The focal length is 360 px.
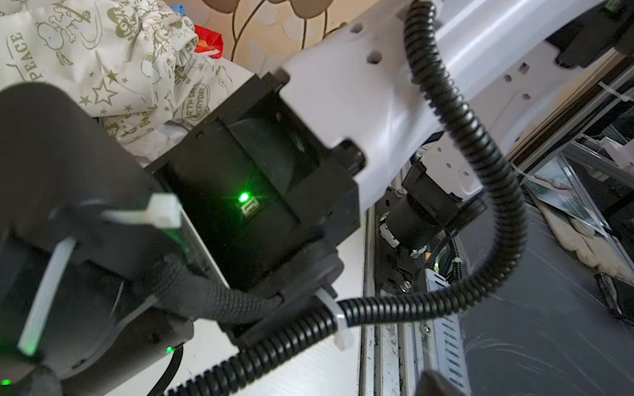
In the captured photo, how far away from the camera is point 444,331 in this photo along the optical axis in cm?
48.8

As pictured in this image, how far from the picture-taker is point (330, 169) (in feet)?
0.441

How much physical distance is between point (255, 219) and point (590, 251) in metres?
0.847

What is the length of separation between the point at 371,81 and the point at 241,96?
53mm

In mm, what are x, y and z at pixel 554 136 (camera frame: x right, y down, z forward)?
(404, -103, 742)

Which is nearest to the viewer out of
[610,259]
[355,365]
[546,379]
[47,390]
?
[47,390]

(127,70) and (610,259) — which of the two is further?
(610,259)

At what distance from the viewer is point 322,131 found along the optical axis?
0.141m

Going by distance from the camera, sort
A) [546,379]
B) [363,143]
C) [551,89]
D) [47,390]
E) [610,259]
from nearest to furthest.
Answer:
1. [47,390]
2. [363,143]
3. [551,89]
4. [546,379]
5. [610,259]

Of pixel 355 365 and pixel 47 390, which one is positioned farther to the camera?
pixel 355 365

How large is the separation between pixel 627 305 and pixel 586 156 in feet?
1.946

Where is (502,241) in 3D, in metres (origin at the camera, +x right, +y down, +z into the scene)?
(0.063, 0.014, 0.146)

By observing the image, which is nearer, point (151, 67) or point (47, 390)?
point (47, 390)

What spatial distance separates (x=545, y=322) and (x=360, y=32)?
583mm

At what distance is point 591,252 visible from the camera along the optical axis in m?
0.800

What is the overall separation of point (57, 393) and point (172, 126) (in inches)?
16.42

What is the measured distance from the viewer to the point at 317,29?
27.78 inches

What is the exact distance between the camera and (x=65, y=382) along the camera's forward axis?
120 millimetres

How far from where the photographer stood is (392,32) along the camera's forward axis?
152mm

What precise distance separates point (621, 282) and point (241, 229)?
32.99 inches

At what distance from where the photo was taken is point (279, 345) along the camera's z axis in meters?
0.121

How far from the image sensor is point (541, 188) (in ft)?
2.950

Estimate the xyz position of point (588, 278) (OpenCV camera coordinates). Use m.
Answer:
(0.453, 0.129, 0.748)
